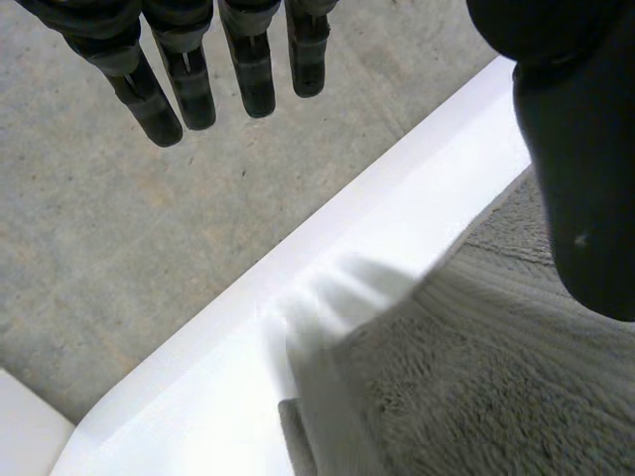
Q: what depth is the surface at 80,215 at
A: About 45.4 cm.
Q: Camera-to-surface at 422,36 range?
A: About 54.4 cm.
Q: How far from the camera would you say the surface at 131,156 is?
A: About 46.0 cm.
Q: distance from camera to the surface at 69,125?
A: About 43.9 cm.
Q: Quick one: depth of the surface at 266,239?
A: About 51.7 cm.
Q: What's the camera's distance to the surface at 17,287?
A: About 44.4 cm.
